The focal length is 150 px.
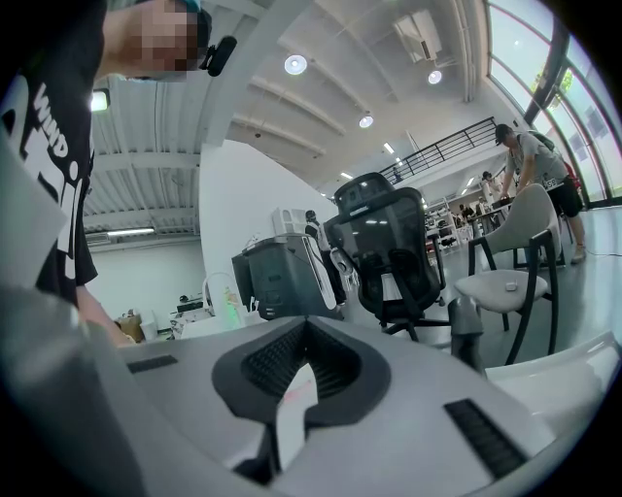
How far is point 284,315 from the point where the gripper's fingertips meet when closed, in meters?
1.09

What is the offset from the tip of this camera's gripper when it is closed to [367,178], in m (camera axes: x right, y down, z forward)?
(0.271, -0.364, 0.507)

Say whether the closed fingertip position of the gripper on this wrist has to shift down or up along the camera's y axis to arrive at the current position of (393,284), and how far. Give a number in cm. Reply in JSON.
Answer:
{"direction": "down", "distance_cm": 15.0}

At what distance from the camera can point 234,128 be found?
3.67m

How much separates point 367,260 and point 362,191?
0.39 metres

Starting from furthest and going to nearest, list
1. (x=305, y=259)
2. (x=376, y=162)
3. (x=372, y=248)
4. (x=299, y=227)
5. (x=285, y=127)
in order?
1. (x=376, y=162)
2. (x=285, y=127)
3. (x=299, y=227)
4. (x=305, y=259)
5. (x=372, y=248)

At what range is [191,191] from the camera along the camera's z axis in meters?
2.25

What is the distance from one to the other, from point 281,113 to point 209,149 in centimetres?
404.5

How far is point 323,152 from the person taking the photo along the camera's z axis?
579.5 cm

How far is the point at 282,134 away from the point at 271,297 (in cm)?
550.7

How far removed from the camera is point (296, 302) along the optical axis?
1.06 meters

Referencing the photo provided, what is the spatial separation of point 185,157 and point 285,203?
193.9 centimetres

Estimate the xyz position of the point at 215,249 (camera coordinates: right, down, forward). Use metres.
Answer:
(-0.866, 0.040, 1.199)

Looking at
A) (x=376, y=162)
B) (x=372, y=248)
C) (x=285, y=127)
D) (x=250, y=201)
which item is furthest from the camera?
(x=376, y=162)

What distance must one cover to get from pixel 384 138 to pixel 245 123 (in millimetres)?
4843

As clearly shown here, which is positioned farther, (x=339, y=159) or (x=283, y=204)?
(x=339, y=159)

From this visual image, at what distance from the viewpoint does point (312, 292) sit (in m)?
1.20

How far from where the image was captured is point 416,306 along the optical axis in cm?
62.4

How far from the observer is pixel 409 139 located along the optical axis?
3.96m

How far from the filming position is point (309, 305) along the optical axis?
44.48 inches

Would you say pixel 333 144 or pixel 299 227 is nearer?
pixel 299 227

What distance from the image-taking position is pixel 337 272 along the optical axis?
6.798ft

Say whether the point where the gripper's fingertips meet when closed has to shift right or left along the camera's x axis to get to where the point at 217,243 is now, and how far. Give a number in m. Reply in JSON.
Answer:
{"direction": "left", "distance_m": 0.856}

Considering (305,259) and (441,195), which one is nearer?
(305,259)

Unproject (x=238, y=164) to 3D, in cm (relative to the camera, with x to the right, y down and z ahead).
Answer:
(-136.7, -154.6, 242.2)

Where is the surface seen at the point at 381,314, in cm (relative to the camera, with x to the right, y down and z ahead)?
(39.9, 39.1, 73.2)

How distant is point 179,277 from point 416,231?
473.3 centimetres
